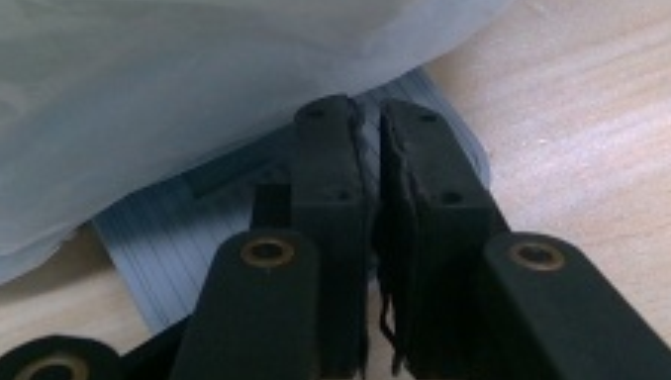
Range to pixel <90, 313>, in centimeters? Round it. Roughly 11 centimeters
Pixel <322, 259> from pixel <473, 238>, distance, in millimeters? Roughly 18 millimeters
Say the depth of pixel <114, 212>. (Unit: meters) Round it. Roughly 0.11 meters
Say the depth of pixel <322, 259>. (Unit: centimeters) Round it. Roughly 8 centimeters
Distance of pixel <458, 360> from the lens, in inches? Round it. Roughly 3 inches
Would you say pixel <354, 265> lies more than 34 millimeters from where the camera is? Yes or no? Yes
